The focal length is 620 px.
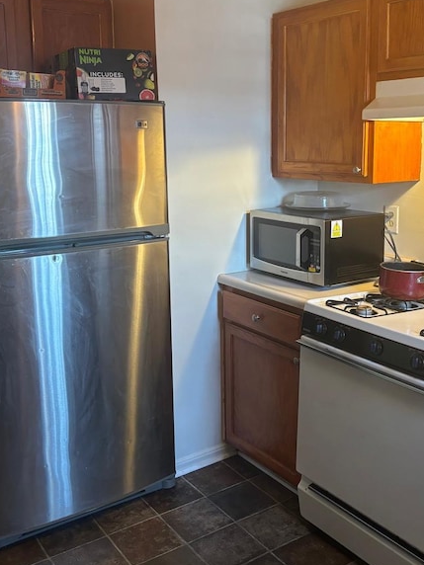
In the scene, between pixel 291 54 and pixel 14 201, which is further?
pixel 291 54

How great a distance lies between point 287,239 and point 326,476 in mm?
986

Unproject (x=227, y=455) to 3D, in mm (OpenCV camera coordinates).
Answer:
(80, 847, 3142)

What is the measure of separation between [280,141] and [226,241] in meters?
0.54

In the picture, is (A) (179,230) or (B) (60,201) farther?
(A) (179,230)

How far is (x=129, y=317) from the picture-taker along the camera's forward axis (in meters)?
2.61

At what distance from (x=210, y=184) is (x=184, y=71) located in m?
0.51

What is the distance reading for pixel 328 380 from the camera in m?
2.32

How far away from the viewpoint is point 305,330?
2414mm

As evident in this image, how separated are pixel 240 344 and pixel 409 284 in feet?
2.89

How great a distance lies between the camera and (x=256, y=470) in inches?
119

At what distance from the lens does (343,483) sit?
2322mm

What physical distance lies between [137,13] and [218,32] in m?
0.37

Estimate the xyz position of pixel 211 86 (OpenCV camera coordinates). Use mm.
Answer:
(-5, -888, 2767)

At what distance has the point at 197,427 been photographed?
3036mm

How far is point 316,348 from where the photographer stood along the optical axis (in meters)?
2.34

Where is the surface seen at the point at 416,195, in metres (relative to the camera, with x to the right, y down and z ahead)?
(0.90, -0.39, 2.70)

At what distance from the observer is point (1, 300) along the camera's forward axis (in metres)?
2.31

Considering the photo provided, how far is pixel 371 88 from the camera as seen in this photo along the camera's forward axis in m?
2.43

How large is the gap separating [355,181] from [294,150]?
0.41m
